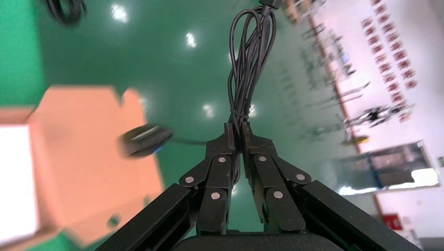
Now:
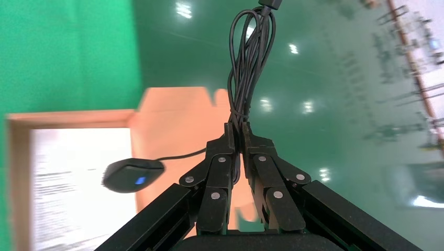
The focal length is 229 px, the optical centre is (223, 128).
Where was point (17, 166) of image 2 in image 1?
out of view
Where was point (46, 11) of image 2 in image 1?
out of view
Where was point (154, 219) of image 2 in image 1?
on the gripper
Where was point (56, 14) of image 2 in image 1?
out of view
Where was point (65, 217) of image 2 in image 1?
out of view
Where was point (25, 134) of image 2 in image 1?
out of view
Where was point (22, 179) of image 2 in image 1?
out of view
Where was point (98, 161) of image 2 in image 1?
out of view
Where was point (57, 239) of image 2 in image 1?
out of view
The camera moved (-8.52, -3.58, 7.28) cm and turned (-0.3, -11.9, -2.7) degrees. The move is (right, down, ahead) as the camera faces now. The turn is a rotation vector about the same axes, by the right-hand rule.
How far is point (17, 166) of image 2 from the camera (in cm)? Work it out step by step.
Match in image 1: out of view, so can't triangulate
Estimated depth ≈ 33.4 cm
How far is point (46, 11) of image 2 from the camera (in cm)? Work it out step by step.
Match in image 1: out of view, so can't triangulate
Estimated depth ≈ 41.5 cm
